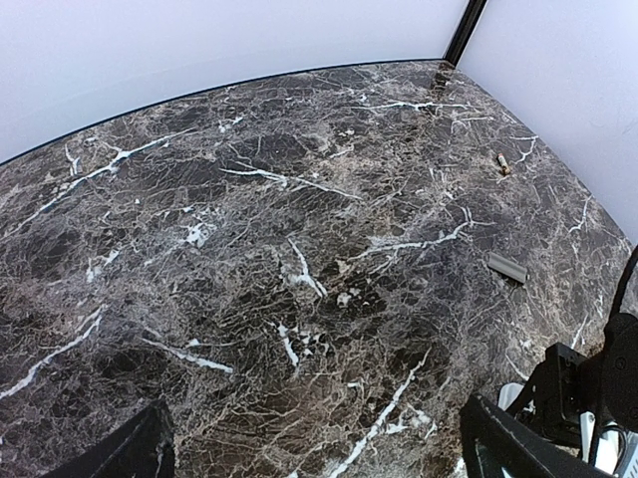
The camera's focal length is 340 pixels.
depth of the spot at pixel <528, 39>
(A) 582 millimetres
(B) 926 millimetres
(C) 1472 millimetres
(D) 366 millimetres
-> A
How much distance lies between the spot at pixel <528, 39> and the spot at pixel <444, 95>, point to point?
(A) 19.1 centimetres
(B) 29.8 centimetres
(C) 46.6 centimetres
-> B
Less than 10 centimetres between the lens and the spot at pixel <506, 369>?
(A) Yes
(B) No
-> B
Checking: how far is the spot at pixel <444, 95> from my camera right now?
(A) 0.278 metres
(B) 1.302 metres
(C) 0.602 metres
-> C
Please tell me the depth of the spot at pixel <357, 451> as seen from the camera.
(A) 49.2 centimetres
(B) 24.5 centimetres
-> B
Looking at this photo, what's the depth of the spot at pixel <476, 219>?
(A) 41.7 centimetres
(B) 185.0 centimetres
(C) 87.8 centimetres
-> A
